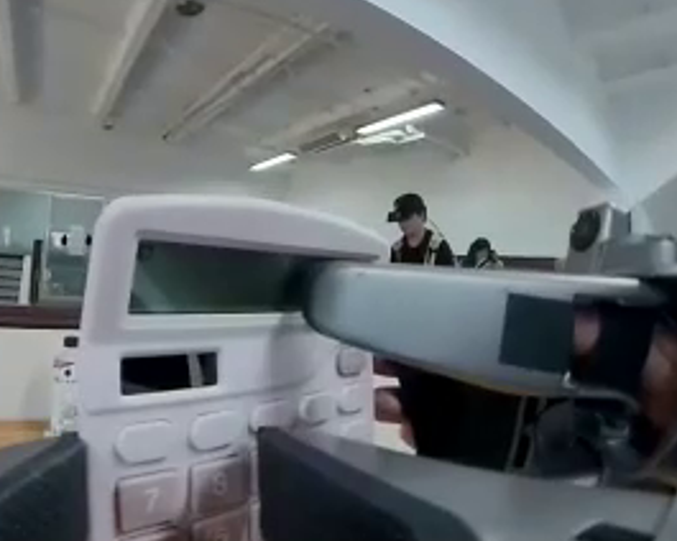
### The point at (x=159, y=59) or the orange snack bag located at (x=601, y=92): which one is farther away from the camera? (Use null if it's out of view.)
null

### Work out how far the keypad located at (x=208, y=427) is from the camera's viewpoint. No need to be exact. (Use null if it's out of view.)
4 inches

